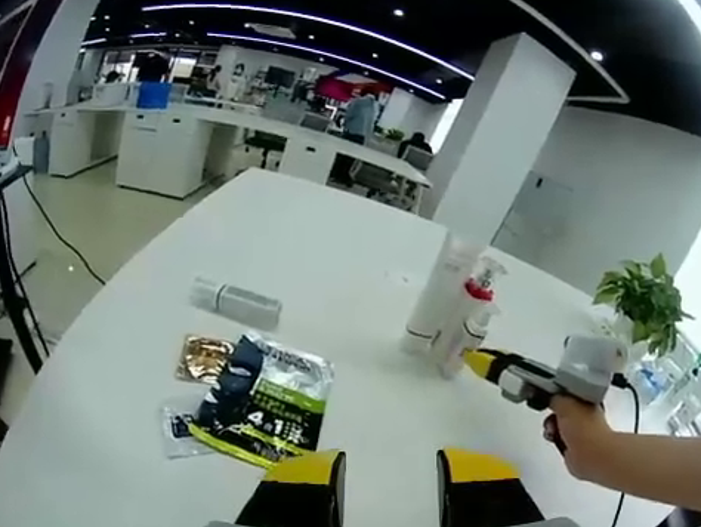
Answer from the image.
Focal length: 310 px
### Estimate the distance from the camera to the spot at pixel x=537, y=425.
Looking through the camera, the spot at pixel x=537, y=425 is about 1.2 feet away.

### Could you figure out which of the spot at pixel x=559, y=258 and the spot at pixel x=544, y=290 is farther away?
Measured from the camera, the farther of the spot at pixel x=559, y=258 and the spot at pixel x=544, y=290 is the spot at pixel x=559, y=258.

### What's the camera-distance offset of the spot at pixel x=308, y=89 beyond the spot at pixel x=508, y=54?
The difference in camera distance, the spot at pixel x=308, y=89 minus the spot at pixel x=508, y=54, is 8.7 feet.

### From the camera, how far is the spot at pixel x=623, y=205?
The spot at pixel x=623, y=205 sits 6.4 feet from the camera.

